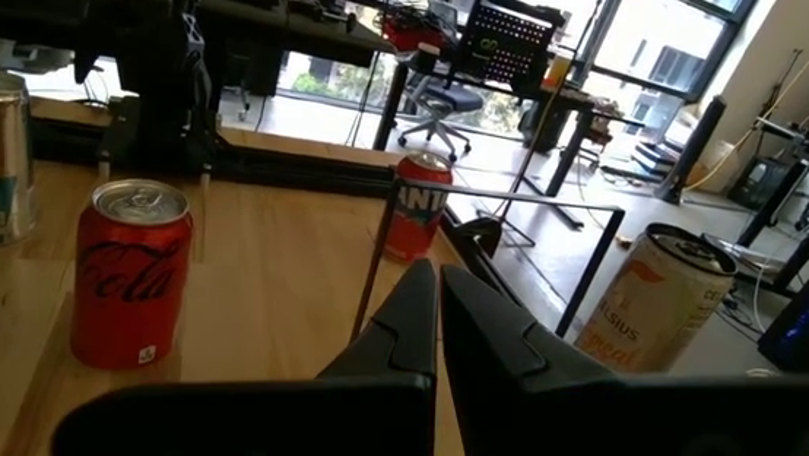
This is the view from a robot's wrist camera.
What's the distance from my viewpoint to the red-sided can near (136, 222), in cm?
Approximately 28.0 cm.
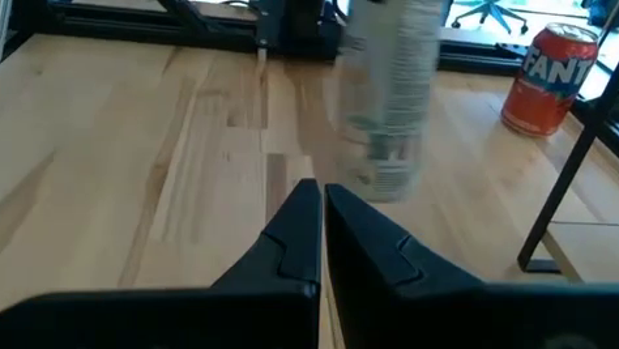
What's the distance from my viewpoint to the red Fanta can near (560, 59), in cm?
Approximately 44.4 cm.
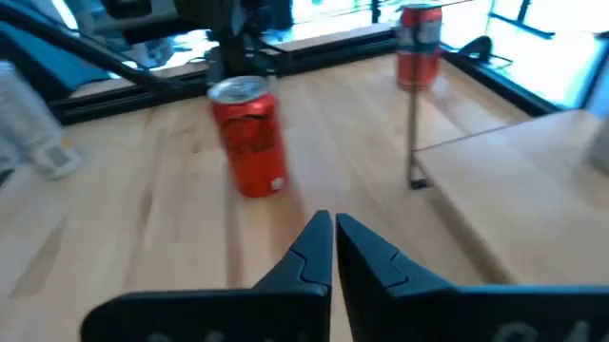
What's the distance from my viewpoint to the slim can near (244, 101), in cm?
Approximately 27.8 cm.
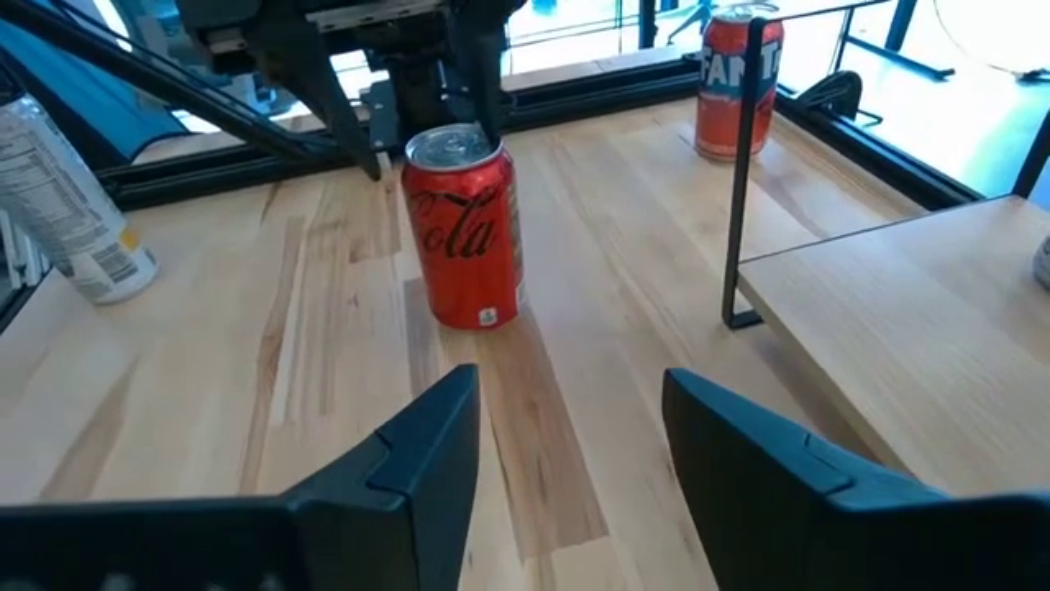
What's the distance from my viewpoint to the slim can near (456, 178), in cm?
Approximately 28.1 cm.
